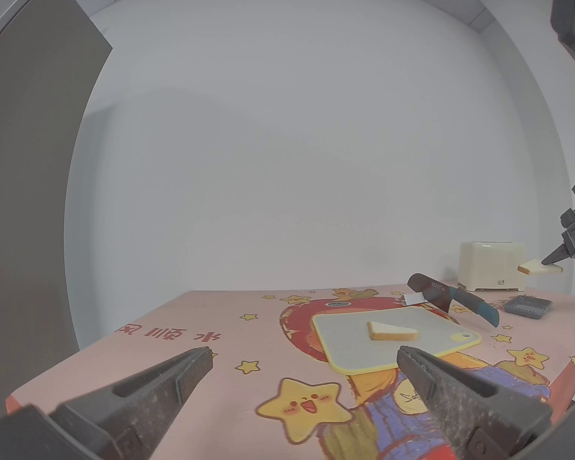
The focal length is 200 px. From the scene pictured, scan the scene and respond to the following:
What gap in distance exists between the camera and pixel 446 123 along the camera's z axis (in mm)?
724

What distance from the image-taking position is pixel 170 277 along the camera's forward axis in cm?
62.1

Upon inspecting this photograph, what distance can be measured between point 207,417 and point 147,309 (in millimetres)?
657

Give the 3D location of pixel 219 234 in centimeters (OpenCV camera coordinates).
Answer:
(-22.2, 1.1, 64.3)

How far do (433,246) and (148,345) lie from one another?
0.917 meters

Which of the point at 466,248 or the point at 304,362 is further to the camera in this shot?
the point at 466,248

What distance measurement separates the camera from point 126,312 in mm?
598

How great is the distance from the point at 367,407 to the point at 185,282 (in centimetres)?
64.6

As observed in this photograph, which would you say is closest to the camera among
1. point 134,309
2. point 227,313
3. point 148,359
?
point 148,359

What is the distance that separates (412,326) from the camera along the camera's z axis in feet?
0.959

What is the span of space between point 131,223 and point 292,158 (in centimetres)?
62.0

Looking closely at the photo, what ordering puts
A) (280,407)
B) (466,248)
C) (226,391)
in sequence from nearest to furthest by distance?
(280,407) → (226,391) → (466,248)

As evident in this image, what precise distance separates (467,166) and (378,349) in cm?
98.3

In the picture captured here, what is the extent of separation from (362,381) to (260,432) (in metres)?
0.123

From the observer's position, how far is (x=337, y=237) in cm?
66.0

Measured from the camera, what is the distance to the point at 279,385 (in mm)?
178

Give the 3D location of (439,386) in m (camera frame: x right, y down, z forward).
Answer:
(0.059, 0.059, 0.050)

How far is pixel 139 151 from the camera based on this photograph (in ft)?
2.115

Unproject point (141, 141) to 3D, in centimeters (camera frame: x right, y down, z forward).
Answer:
(-55.9, -35.2, 64.7)

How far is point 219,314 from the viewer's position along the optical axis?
1.318 feet

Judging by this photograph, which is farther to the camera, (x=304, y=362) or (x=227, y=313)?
(x=227, y=313)

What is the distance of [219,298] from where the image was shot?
531mm

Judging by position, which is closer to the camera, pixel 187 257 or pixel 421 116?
pixel 187 257
